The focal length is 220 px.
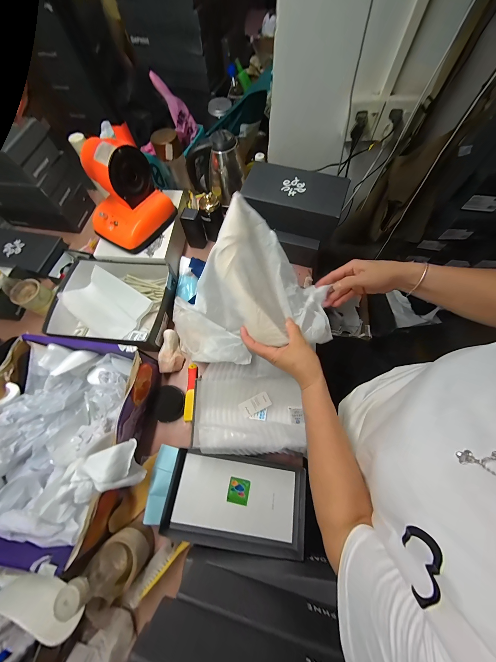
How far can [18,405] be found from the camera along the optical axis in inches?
19.35

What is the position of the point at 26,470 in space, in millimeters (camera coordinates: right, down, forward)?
(-472, 297, 462)

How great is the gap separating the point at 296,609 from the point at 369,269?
578 millimetres

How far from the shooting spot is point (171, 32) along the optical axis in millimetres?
721

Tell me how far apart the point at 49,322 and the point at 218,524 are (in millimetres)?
697

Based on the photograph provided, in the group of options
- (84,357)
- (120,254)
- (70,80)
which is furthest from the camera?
(70,80)

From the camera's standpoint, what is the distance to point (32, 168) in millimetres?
646

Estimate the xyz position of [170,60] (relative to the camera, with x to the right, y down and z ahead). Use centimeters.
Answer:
(-28.1, -97.6, 78.3)

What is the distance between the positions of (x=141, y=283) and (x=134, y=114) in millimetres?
541

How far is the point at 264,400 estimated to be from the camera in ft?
1.84

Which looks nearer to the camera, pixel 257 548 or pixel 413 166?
pixel 257 548

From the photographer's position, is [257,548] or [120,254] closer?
[257,548]

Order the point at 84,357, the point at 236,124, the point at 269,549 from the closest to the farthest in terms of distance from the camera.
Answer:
the point at 269,549
the point at 84,357
the point at 236,124

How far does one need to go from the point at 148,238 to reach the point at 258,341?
0.52 m

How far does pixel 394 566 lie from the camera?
0.623ft

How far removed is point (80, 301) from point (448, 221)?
129.3 cm

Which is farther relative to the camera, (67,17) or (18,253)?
(67,17)

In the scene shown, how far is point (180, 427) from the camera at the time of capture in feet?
1.88

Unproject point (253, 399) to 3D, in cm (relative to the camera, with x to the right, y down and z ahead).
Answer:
(1.5, 17.5, 55.3)

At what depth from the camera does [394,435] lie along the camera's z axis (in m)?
0.26

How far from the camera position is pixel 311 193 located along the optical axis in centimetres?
62.2

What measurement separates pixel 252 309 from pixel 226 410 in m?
0.31

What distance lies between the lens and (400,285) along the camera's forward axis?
37.9 centimetres
